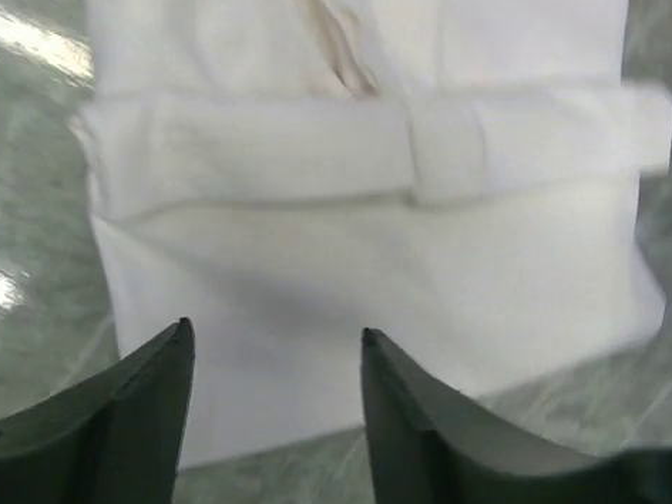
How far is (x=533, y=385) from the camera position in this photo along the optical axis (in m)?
0.310

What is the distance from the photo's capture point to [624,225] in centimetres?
29.5

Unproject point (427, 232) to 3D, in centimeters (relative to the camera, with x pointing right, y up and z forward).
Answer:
(4.0, 0.8, 24.9)

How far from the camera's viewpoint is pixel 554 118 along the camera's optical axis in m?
0.261

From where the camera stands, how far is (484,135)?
0.234 meters

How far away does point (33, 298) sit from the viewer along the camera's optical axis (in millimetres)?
205

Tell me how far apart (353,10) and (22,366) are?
0.629ft

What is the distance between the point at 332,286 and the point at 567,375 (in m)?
0.163

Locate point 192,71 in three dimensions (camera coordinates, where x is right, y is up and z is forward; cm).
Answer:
(-5.3, 6.7, 20.5)

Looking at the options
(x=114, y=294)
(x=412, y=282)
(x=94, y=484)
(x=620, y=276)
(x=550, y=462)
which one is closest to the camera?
(x=550, y=462)

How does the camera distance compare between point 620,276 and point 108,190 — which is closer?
point 108,190

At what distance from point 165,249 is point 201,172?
3.8 centimetres

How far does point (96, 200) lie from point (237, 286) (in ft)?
0.209

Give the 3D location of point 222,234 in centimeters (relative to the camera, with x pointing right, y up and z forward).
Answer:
(-4.5, 0.7, 22.1)

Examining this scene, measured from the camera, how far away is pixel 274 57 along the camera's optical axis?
21.6 cm

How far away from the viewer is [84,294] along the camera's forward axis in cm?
21.2

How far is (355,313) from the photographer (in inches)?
9.65

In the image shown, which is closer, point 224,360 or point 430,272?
point 224,360

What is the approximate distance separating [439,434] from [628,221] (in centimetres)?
25.8

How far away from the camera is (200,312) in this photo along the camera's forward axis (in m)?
0.223

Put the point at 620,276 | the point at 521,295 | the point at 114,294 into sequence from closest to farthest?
the point at 114,294, the point at 521,295, the point at 620,276

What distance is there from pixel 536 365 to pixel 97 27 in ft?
0.827

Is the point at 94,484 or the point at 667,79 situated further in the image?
the point at 667,79
